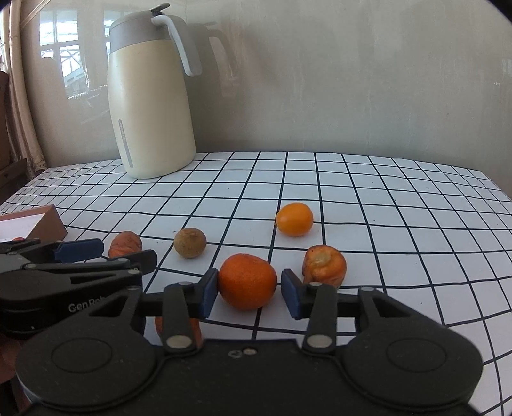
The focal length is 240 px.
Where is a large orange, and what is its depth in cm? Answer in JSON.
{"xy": [248, 280], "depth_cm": 12.6}
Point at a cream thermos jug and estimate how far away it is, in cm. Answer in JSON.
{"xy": [152, 44], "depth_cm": 25.1}
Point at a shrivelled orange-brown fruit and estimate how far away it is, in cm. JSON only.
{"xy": [324, 265], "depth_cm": 15.7}
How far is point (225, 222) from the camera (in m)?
0.25
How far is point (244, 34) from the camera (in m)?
0.32
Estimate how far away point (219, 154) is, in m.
0.41
